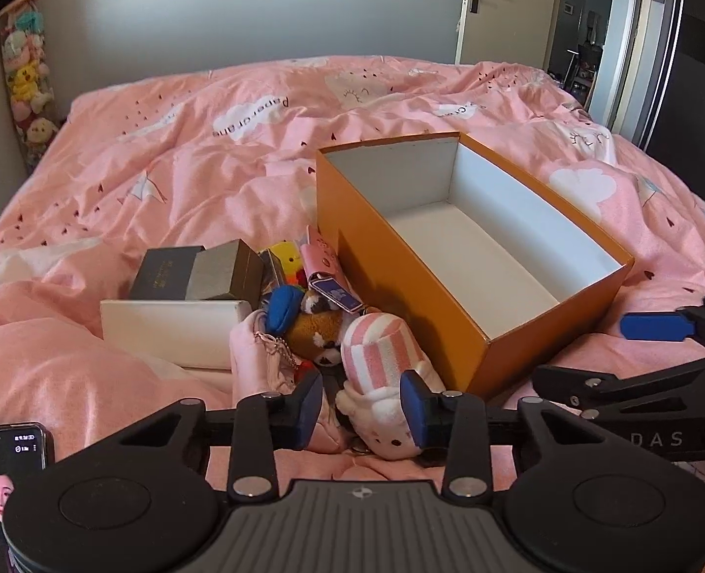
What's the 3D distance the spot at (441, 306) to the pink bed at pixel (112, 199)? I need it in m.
about 0.544 m

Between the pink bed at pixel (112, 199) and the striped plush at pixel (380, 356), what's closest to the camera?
the striped plush

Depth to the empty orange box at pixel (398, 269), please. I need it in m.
about 0.300 m

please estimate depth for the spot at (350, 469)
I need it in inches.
about 9.6 in

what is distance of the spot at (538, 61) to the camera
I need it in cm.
about 197.5 cm

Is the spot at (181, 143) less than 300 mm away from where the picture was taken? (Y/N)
N

